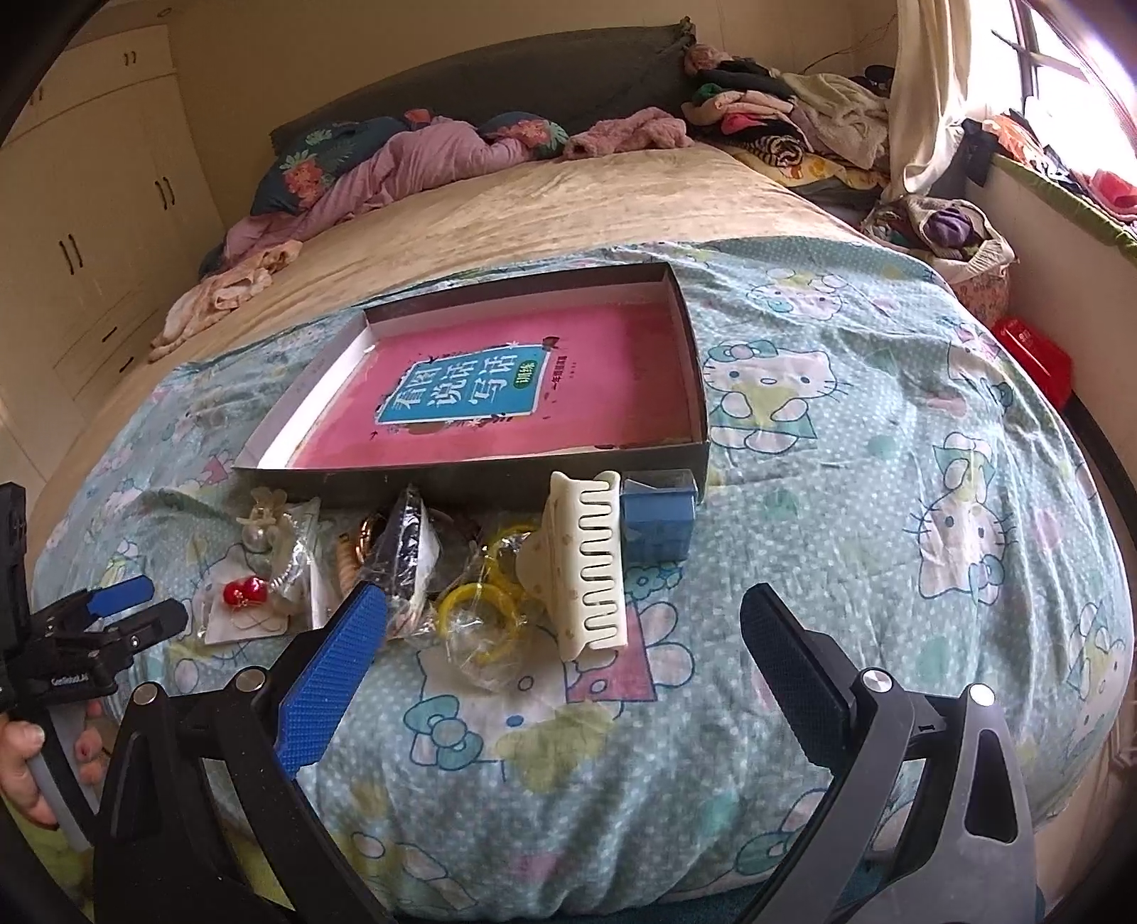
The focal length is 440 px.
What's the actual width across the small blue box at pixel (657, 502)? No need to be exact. 0.03 metres
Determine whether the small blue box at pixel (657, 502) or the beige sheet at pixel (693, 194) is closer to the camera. The small blue box
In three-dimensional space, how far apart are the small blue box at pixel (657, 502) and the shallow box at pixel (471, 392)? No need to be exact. 0.18 metres
